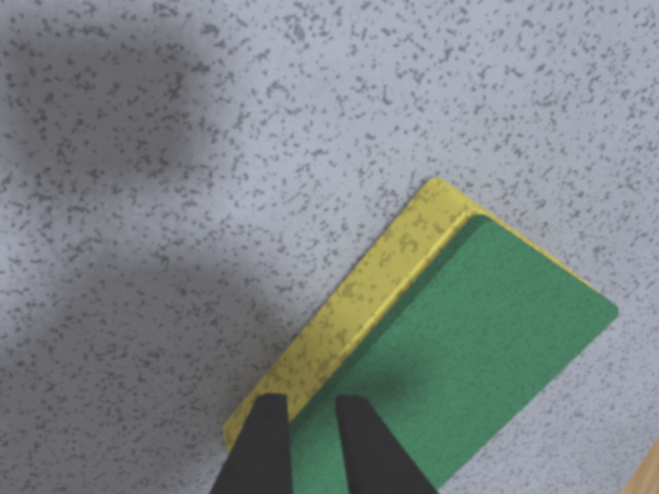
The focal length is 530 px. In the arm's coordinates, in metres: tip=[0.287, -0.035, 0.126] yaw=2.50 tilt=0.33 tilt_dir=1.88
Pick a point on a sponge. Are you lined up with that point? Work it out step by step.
Sponge: at (429, 343)
Where the gripper would land: (242, 237)
Offset right in the image ≈ 0.047 m
Offset up in the image ≈ -0.025 m
Image right, in the arm's axes = (cos(yaw), sin(yaw)) = (cos(2.50), sin(2.50)) = (-0.801, 0.598)
Image up, in the arm's axes = (-sin(yaw), cos(yaw)) = (-0.598, -0.801)
Move = offset right × image right + offset up × image up = 0.047 × (-0.801, 0.598) + (-0.025) × (-0.598, -0.801) = (-0.023, 0.048) m
Target = tip + move = (0.287, -0.035) + (-0.023, 0.048) = (0.264, 0.013) m
Distance to move = √((-0.023)² + 0.048²) = 0.053 m
Lined up (within 0.02 m)? 0.053 ≥ 0.02, so no
